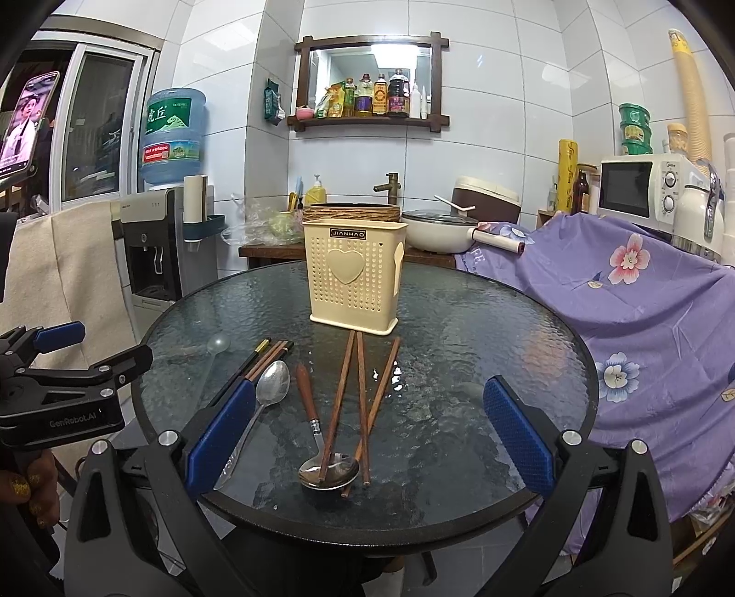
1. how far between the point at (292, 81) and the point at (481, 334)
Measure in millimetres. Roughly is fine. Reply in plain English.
A straight line from the point at (292, 81) to the point at (481, 334) would be 1493 mm long.
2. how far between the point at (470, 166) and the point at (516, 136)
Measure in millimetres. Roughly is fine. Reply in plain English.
A straight line from the point at (470, 166) to the point at (516, 136) would be 307 mm long.
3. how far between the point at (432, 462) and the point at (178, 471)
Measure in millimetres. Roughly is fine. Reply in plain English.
A straight line from the point at (432, 462) to the point at (178, 471) would be 204 mm long.
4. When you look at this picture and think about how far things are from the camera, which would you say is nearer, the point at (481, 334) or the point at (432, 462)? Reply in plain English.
Weighing the point at (481, 334) against the point at (432, 462) for camera distance, the nearer is the point at (432, 462).
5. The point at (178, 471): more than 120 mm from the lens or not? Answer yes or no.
no
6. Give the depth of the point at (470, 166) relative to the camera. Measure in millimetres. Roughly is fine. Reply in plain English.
The point at (470, 166) sits 1189 mm from the camera.
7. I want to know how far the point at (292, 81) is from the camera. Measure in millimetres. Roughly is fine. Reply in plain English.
By my estimate, the point at (292, 81) is 1122 mm from the camera.
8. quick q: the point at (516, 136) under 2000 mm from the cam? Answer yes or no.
yes
